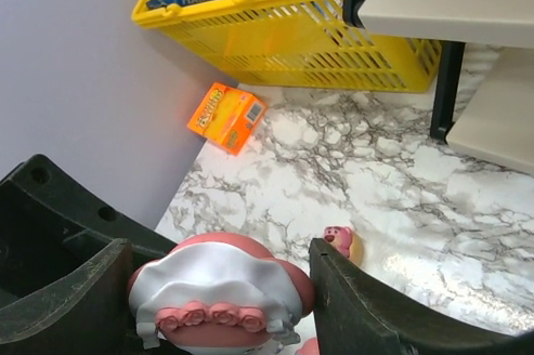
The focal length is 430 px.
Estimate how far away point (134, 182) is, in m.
0.814
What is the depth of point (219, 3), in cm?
50.2
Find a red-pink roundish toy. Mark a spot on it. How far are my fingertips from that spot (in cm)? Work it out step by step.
Where the fingertips would meet: pixel (222, 250), depth ≈ 14.9 cm
Red-pink roundish toy: pixel (221, 299), depth ≈ 11.6 cm
Forward = object depth - fingertip depth = 11.6 - 14.9 = -3.3 cm
Right of the fingertips ≈ 0.1 cm
Down from the fingertips ≈ 0.9 cm
Total distance = √(forward² + right² + down²) = √((-3.3)² + 0.1² + 0.9²) = 3.4 cm
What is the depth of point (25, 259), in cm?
16.5
